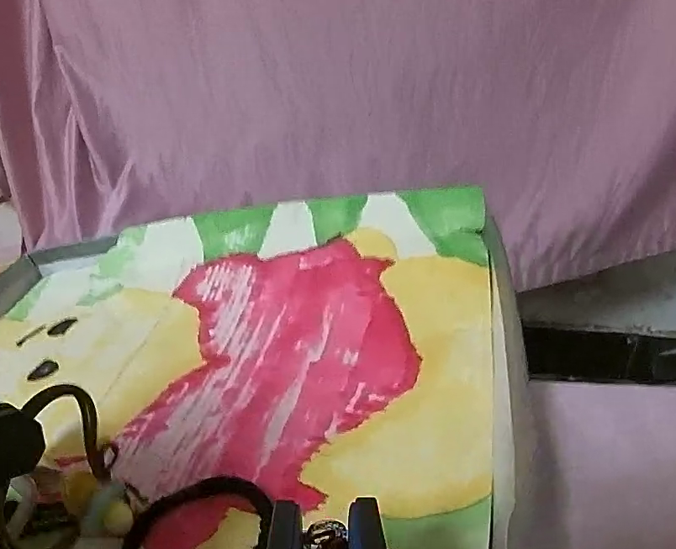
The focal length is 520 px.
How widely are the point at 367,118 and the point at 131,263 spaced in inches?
24.34

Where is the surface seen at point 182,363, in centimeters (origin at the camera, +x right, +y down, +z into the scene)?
(-7.9, 4.3, 25.0)

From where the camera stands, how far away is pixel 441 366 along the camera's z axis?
0.701 feet

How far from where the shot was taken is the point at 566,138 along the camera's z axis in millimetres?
801

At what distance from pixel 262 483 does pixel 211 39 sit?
0.855 m

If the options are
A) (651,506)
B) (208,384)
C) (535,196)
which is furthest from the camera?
(535,196)

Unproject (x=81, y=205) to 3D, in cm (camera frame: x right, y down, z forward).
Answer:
(-44.8, -14.0, 83.8)

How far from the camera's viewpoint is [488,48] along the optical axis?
778mm

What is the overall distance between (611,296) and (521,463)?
108.5cm

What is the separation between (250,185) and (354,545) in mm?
856

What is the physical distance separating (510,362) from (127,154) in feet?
2.885

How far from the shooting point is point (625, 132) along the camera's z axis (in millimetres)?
758

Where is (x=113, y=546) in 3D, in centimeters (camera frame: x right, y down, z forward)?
(-8.1, 9.4, 15.3)

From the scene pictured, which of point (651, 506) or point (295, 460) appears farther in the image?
point (295, 460)

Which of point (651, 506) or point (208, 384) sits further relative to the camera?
point (208, 384)

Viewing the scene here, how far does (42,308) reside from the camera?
0.333 metres

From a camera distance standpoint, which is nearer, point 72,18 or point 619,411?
point 619,411

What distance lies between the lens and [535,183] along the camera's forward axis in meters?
0.846

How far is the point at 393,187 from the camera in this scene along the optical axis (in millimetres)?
903

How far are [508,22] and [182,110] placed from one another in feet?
1.889

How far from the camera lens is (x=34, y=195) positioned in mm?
968

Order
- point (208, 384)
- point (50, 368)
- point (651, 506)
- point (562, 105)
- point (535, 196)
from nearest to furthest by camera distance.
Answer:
1. point (651, 506)
2. point (208, 384)
3. point (50, 368)
4. point (562, 105)
5. point (535, 196)

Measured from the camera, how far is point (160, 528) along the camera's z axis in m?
0.159
